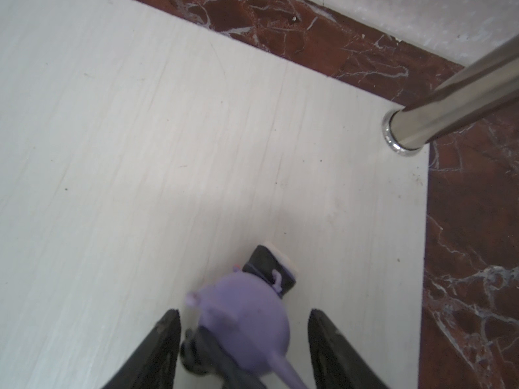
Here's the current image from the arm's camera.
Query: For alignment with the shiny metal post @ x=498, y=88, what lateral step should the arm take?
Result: 4.5in to the right
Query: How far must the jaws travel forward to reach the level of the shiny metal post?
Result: 1.7in
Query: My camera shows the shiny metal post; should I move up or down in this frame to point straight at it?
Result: up
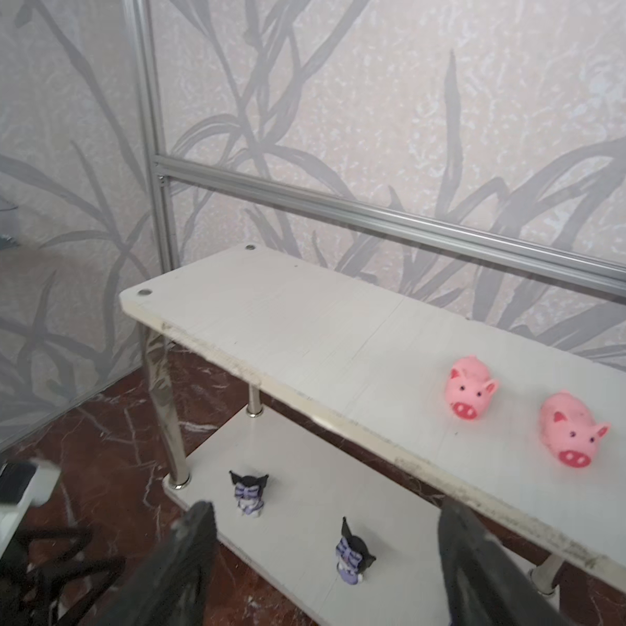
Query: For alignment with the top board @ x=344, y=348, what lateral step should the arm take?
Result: 0.9in to the right
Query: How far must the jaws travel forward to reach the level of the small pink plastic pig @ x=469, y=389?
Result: 5.4in
